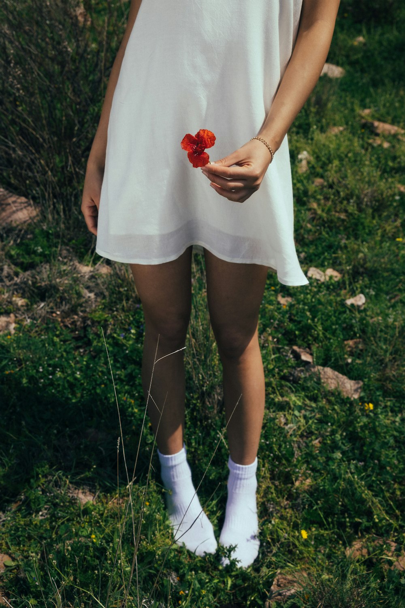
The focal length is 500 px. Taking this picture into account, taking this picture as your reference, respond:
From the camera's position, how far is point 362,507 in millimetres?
2025

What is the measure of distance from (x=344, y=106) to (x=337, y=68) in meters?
0.90

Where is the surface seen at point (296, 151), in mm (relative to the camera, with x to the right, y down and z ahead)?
(762, -1238, 4074)

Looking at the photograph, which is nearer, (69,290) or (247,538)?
(247,538)

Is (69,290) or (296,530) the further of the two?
(69,290)

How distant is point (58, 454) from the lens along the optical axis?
7.14 ft

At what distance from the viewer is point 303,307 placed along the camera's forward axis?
285cm

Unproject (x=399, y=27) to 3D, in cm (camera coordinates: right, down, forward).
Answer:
(245, -343, 622)

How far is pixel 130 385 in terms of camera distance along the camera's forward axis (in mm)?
2457

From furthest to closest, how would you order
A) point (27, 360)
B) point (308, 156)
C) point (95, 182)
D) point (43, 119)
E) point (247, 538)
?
1. point (308, 156)
2. point (43, 119)
3. point (27, 360)
4. point (247, 538)
5. point (95, 182)

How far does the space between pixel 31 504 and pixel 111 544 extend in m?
0.42

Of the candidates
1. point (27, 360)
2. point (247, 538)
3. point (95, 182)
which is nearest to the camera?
point (95, 182)

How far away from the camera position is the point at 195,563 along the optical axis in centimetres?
188

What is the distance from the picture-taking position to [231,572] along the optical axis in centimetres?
186

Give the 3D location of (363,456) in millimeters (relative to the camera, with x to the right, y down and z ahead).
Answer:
(715, 676, 2223)

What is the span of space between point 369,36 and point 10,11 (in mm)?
4452

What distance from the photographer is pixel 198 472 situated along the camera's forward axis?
2168 mm

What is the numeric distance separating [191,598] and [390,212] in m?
2.87

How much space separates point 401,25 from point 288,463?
6156 mm

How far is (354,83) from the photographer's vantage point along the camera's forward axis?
526 cm

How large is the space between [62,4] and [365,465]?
10.7 feet

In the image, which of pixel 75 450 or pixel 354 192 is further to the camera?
pixel 354 192

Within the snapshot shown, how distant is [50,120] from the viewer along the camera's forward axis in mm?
3229
